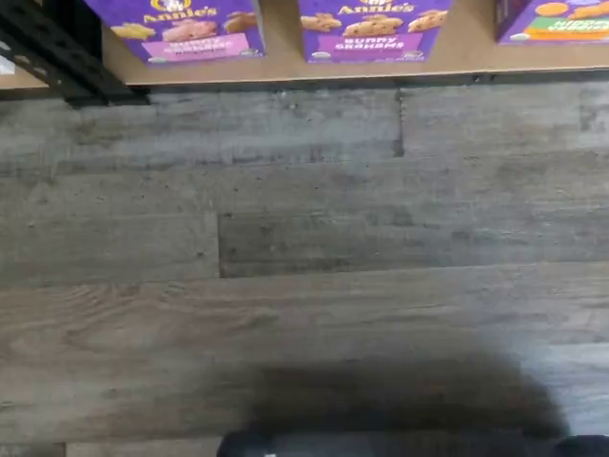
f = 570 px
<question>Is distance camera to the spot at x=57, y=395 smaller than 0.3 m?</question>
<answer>Nope.</answer>
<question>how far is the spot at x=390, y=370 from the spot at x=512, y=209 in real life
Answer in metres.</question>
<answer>0.251 m.</answer>
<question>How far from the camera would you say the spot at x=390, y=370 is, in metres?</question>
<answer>0.712 m.</answer>
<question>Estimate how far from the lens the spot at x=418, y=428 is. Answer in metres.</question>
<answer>0.708 m.</answer>
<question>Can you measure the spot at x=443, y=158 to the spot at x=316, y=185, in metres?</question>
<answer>0.164 m.</answer>
